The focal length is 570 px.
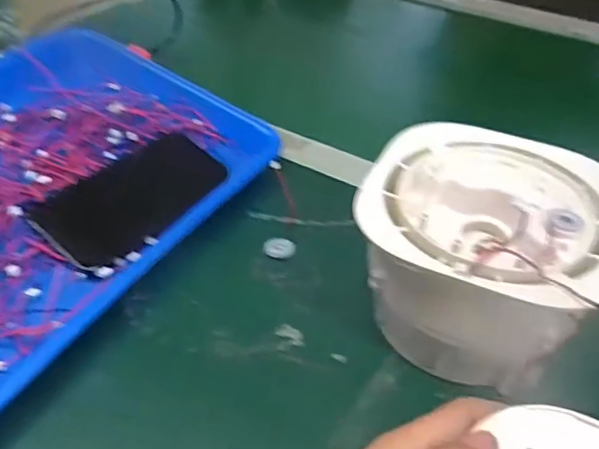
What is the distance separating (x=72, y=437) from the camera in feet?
1.026

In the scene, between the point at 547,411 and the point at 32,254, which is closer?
the point at 547,411

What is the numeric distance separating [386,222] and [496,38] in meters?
1.047

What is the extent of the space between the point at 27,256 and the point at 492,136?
0.316 meters

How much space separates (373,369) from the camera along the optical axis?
347mm

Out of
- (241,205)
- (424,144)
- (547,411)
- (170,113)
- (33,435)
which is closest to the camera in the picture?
(547,411)

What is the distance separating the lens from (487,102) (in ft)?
4.237

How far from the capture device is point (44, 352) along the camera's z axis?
327 millimetres

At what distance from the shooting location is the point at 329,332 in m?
0.368

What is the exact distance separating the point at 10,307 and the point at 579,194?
35.1 cm

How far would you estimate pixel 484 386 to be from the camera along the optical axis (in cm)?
33.1

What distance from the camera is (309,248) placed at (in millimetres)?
423

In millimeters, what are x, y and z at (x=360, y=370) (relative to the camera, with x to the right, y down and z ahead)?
(37, 88, 346)

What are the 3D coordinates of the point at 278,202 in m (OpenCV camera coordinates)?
(-0.017, -0.017, 0.453)

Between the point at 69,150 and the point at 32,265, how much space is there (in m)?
0.112

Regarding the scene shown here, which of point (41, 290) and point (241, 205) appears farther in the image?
point (241, 205)

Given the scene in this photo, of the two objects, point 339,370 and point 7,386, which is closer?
point 7,386

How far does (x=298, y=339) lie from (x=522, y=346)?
13.2cm

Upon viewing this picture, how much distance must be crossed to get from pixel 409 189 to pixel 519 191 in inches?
2.46

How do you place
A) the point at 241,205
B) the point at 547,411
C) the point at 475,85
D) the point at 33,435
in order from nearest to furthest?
1. the point at 547,411
2. the point at 33,435
3. the point at 241,205
4. the point at 475,85

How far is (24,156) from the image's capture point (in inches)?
17.39

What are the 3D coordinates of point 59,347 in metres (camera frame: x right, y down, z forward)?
(-0.139, 0.071, 0.330)

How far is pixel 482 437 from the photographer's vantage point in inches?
9.40
